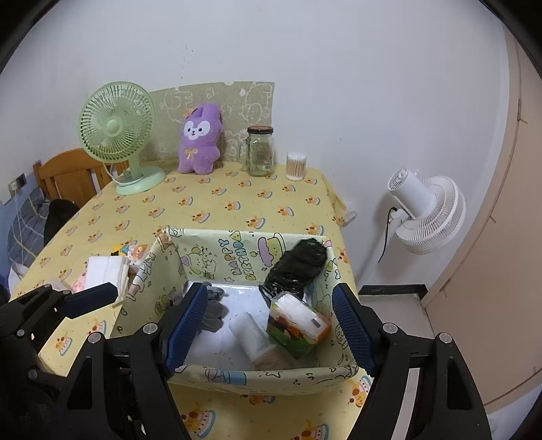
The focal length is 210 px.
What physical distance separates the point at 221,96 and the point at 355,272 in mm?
961

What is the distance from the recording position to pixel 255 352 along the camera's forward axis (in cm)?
18.9

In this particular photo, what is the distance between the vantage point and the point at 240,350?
0.682 ft

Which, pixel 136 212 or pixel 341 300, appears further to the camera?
pixel 136 212

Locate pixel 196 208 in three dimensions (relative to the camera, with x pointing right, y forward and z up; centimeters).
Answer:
(-16.1, 44.4, 5.2)

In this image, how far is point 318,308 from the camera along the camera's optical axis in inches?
8.15

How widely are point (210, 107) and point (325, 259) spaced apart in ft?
1.913

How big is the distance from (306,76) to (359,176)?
1.271ft

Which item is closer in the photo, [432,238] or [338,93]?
[432,238]

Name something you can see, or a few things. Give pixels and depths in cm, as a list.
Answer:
- yellow birthday-print fabric box [271, 381]: 11.1 cm
- colourful tissue pack [298, 323]: 16.8 cm
- purple plush bunny [201, 139]: 54.1 cm
- white fan [427, 213]: 50.5 cm
- white roll [257, 335]: 20.7 cm
- white folded cloth pack [107, 271]: 24.0 cm

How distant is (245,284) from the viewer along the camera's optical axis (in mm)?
266

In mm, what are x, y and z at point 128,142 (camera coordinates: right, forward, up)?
(-349, 396, 222)

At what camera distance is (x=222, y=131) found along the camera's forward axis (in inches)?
24.29

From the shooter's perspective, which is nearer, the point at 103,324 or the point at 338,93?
the point at 103,324

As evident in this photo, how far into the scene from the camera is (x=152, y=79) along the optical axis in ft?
1.596

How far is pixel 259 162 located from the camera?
1.847 feet

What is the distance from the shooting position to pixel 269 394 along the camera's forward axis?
0.157 m

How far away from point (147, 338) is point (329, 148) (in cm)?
69.3
